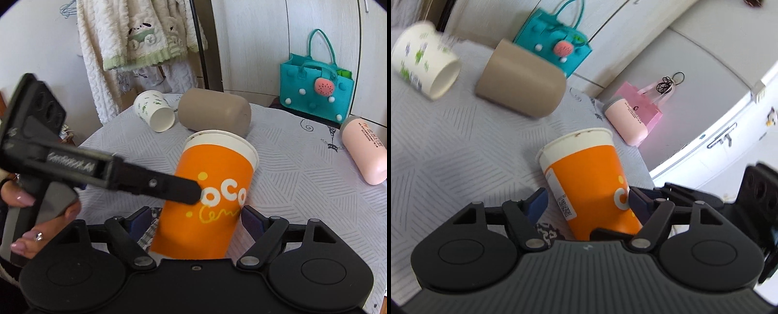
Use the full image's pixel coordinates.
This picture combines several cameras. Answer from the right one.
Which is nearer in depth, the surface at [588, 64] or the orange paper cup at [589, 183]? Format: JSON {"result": "orange paper cup at [589, 183]"}
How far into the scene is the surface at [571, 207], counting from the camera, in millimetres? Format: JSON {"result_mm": 153}
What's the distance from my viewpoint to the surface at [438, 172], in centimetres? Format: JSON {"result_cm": 11.3}
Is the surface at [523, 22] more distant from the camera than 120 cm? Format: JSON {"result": false}
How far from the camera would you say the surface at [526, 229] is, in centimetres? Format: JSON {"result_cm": 7.0}
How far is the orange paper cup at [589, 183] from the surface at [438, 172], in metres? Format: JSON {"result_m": 0.133}
